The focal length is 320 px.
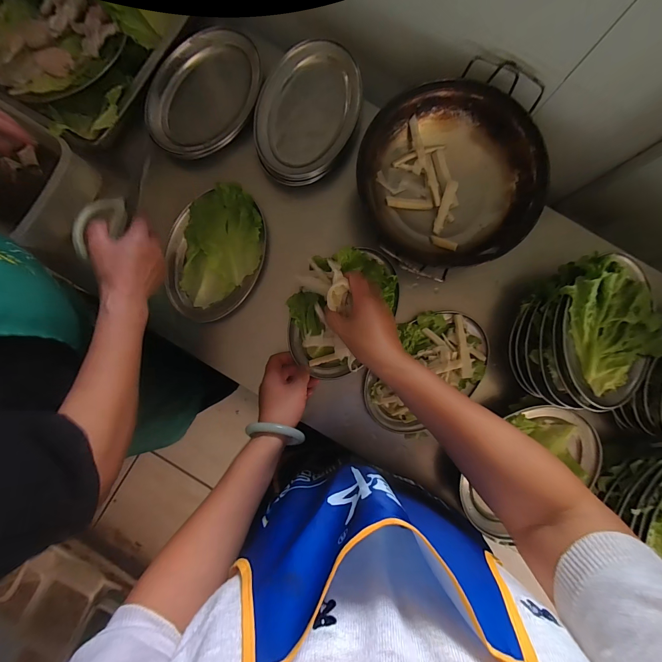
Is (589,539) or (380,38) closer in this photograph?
(589,539)

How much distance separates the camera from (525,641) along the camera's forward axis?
193 mm

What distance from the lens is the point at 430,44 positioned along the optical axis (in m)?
0.48

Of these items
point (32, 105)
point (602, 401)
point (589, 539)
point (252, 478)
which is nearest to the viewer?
point (589, 539)

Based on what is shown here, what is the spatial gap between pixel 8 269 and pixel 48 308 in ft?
0.16

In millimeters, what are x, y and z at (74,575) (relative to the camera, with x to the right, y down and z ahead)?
(-848, 809, 1057)

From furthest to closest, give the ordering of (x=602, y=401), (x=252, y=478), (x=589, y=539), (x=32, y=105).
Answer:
(x=32, y=105)
(x=602, y=401)
(x=252, y=478)
(x=589, y=539)

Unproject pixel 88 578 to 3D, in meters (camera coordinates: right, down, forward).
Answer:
(-0.815, 0.830, 1.071)

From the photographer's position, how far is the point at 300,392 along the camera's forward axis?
0.43m

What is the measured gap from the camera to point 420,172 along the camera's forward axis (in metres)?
0.49

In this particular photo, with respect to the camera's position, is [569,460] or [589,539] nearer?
[589,539]

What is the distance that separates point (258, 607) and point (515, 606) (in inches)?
6.81

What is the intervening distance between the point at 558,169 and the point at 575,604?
55.7 centimetres

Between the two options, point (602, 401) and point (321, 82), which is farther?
point (321, 82)

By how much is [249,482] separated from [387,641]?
0.707ft

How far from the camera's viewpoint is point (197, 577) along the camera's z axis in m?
0.31

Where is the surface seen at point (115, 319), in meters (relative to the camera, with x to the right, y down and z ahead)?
(-0.242, -0.013, 0.359)

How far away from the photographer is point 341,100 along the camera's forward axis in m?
0.48

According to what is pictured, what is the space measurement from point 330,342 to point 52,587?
133.0 cm

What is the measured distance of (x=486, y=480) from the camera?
0.32m

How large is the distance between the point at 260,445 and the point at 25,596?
4.456 feet

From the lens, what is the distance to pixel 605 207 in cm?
50.5

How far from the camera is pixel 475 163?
0.48 meters
